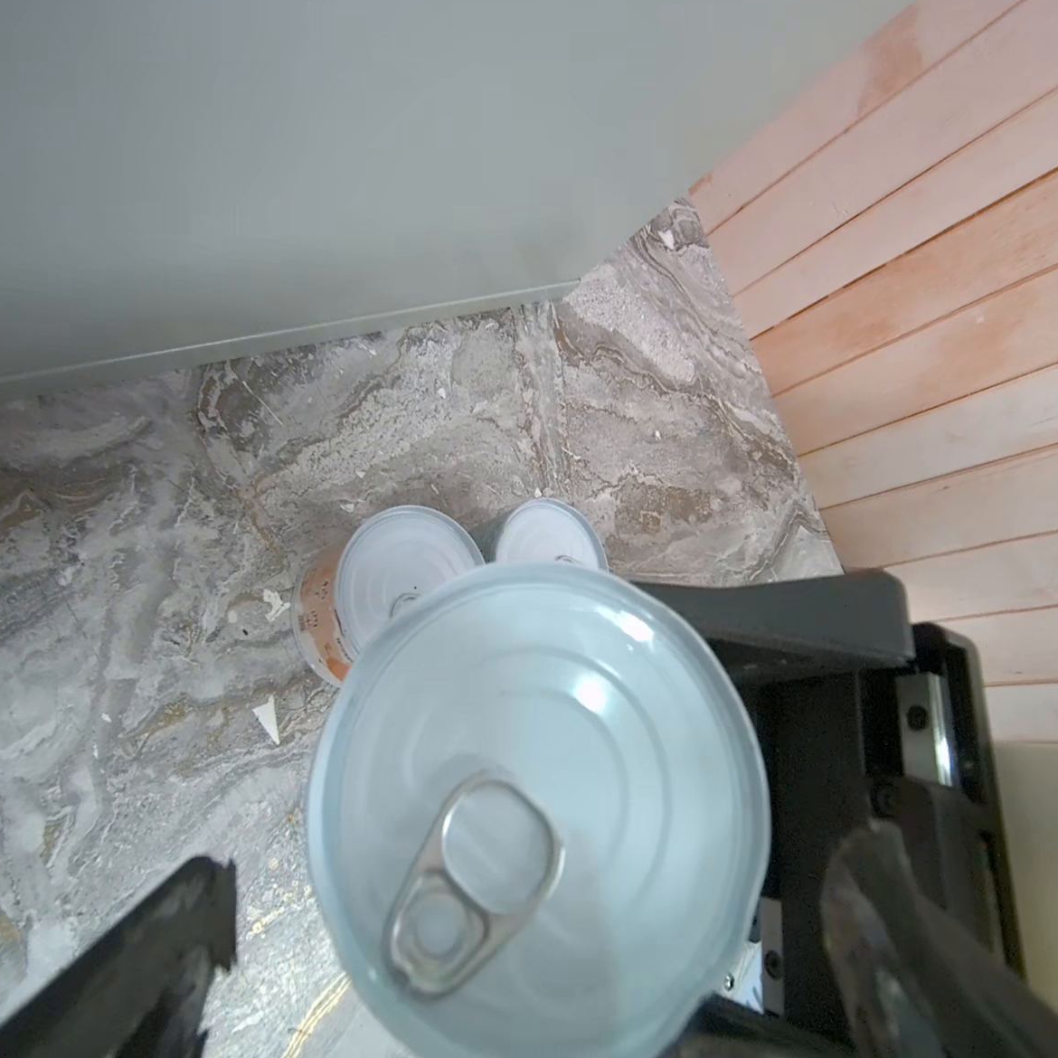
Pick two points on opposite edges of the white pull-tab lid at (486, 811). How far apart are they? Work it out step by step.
Actual size ~ 7.4 cm
Edges: (307, 811), (767, 811)
Apparent size = 767 - 307 = 460 px
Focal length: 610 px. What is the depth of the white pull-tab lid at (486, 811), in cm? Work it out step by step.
Distance from the camera = focal length * actual size / apparent size = 610 * 7.4 / 460 = 9.8 cm
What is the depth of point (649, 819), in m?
0.098
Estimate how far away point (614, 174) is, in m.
0.294
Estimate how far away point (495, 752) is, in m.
0.102
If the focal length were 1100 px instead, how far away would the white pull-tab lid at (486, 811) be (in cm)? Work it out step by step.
Distance from the camera = focal length * actual size / apparent size = 1100 * 7.4 / 460 = 17.7 cm
